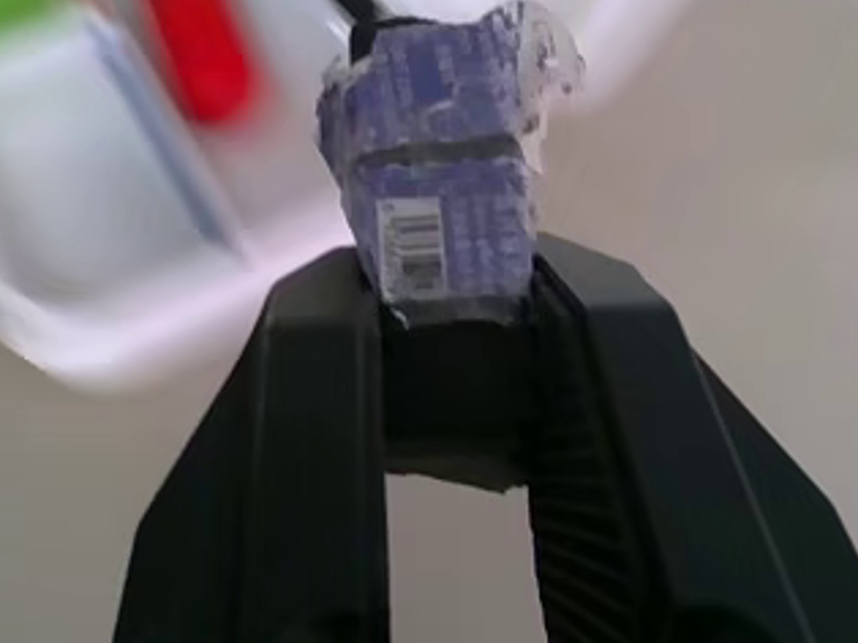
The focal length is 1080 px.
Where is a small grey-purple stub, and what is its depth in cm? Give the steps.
Pixel: (442, 159)
Endpoints: (396, 308), (466, 22)
Apparent size = sqrt((466 - 396)**2 + (308 - 22)**2) = 294 px
Real size ~ 2.4 cm
Depth = focal length * real size / apparent size = 1080 * 2.4 / 294 = 8.8 cm
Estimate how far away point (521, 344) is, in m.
0.082
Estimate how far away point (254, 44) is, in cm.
22.3
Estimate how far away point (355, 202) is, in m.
0.087
